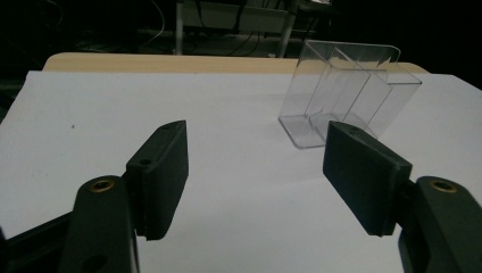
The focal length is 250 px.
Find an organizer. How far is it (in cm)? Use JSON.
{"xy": [347, 94], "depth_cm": 28.0}
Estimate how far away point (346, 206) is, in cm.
23.5
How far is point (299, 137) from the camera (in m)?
0.300
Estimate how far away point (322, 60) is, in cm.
27.0
